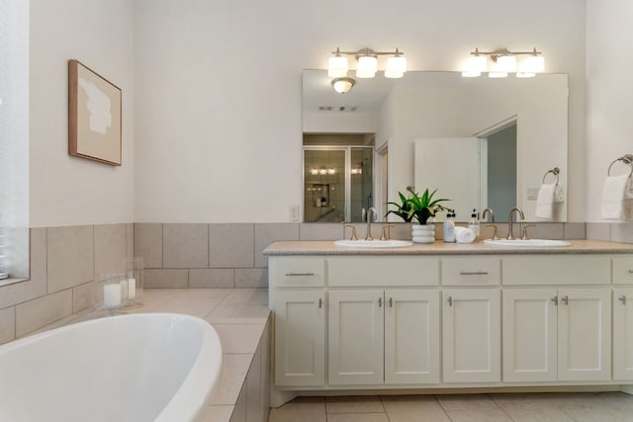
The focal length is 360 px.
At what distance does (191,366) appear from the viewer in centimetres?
133

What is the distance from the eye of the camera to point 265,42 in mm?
2461

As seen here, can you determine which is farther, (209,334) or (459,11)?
(459,11)

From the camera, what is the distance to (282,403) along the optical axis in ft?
6.46

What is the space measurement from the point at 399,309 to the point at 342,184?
93 centimetres

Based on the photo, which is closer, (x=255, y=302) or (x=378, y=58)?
(x=255, y=302)

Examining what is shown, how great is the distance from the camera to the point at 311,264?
6.39 ft

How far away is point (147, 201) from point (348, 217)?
1.39 metres

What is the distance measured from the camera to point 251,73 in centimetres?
246

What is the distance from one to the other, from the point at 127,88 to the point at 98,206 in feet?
2.79

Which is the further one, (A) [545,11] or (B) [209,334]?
(A) [545,11]

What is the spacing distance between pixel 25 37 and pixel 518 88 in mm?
2865

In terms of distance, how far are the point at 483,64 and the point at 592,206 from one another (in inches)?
49.3

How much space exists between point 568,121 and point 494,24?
871 millimetres

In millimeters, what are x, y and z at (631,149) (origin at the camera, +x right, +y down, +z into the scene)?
(1958, -381, 2211)

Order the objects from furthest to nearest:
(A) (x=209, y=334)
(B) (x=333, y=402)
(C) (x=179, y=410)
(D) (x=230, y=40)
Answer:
(D) (x=230, y=40) → (B) (x=333, y=402) → (A) (x=209, y=334) → (C) (x=179, y=410)

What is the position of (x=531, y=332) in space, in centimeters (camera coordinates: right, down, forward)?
(119, 68, 197)

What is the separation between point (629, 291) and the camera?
1.98m

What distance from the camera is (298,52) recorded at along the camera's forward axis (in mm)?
2479

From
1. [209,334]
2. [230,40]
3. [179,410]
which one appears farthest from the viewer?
[230,40]

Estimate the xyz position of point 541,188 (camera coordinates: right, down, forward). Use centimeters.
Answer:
(160, -16, 252)

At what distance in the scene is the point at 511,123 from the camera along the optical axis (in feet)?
8.22

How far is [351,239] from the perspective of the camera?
2422mm
